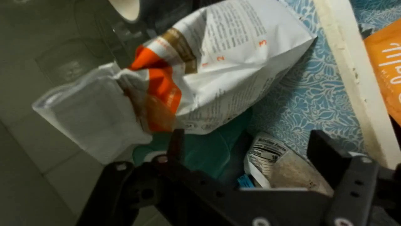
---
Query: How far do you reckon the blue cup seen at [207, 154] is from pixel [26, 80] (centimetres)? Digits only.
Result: 28.8
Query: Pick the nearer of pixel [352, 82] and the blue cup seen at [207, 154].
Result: pixel [352, 82]
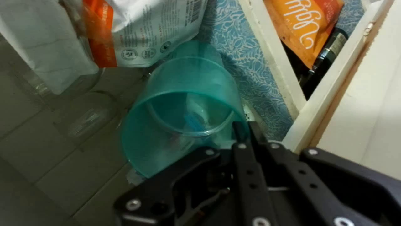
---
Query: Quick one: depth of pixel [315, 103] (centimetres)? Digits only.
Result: 27.5
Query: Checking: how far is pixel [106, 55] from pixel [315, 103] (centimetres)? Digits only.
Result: 23.6
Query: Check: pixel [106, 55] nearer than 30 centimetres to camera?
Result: Yes
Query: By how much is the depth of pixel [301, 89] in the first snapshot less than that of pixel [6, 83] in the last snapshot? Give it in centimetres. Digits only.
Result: 13.0
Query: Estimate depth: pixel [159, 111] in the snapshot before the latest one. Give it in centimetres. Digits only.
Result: 15.9
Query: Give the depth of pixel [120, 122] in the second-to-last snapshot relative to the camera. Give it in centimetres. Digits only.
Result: 14.9
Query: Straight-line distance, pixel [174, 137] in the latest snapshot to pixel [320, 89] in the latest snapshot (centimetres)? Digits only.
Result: 20.3
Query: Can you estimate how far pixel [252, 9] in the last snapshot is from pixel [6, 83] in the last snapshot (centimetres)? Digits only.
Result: 36.1
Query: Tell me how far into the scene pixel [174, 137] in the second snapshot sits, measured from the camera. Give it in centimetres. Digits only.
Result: 20.8
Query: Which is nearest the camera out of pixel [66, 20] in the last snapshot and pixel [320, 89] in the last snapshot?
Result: pixel [66, 20] in the last snapshot
